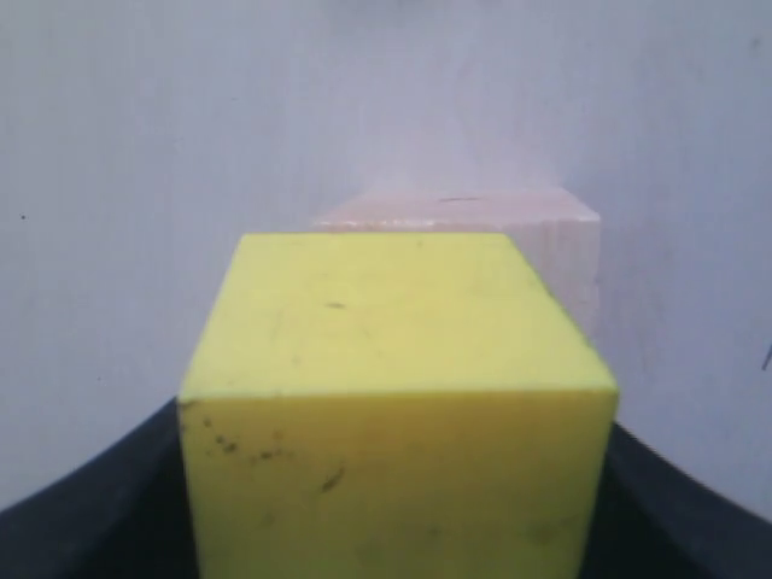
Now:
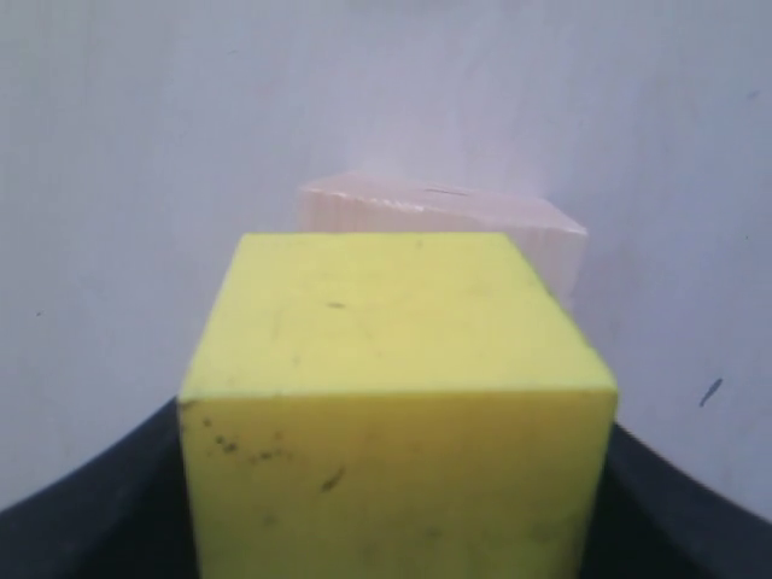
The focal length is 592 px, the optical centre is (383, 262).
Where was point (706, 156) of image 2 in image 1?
[714, 117]
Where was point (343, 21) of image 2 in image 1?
[332, 52]
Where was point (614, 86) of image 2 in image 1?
[608, 65]
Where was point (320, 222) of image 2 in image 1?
hidden
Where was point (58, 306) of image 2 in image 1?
[112, 368]
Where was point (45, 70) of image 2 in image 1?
[65, 150]
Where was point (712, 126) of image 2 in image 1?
[715, 86]
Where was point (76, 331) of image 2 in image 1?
[132, 389]
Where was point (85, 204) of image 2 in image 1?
[121, 268]
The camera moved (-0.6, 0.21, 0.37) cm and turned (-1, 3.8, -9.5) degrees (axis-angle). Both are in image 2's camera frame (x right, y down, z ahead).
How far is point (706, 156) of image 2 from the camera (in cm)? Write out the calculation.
Same point in image 1: (714, 117)
Lens distortion: small
Without the rotation = (714, 117) rotated by (1, -3.8, 9.5) degrees = (685, 163)
Parallax in x = 685 - 706 = -21 px
Pixels from centre = 685 - 383 = 302 px
Depth = (focal length × move right - pixels from centre × move ahead) / parallax = (592 × (-0.6) - 302 × 0.37) / (-21) = (-355.2 - 111.74) / (-21) = -466.94 / (-21) = 22.2 cm
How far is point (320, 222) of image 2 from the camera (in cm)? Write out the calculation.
Same point in image 1: hidden, so can't triangulate
Depth by eye ≈ 15.7 cm
